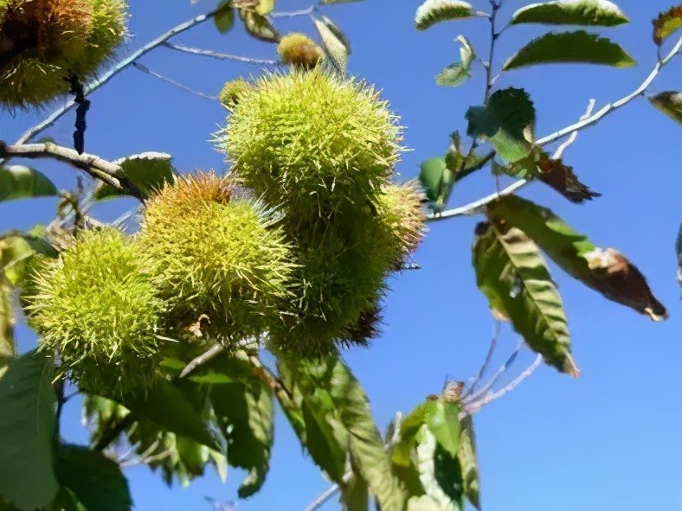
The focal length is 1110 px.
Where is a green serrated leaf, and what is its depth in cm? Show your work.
Pixel: (580, 254)
Edge pixels: (498, 199), (665, 314)
Span in pixels = sqrt((665 - 498)**2 + (314 - 199)**2) = 203 px
Physical span ~ 8.5 cm
Distance from the camera = focal length * physical span / span in pixels = 1110 * 8.5 / 203 = 46.5 cm
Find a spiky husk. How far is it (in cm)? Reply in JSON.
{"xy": [29, 28], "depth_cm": 50.5}
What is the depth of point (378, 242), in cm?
48.2
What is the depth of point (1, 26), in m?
0.500
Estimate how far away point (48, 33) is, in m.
0.506
